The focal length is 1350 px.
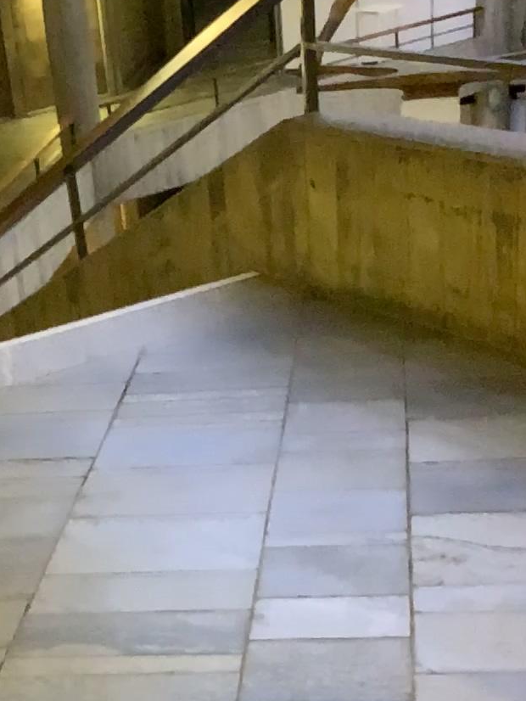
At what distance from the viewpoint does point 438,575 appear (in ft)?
8.67

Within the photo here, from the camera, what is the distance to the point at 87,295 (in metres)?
4.52

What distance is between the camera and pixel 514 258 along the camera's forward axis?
3662 millimetres

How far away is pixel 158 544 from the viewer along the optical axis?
9.38 feet

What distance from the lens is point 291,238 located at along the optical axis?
442 centimetres

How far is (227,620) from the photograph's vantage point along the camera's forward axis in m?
2.55

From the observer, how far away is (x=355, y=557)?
2745 mm

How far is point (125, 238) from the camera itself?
4997 millimetres

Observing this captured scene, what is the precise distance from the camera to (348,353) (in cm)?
388

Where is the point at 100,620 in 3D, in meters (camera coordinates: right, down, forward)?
(-0.31, 0.52, 2.58)
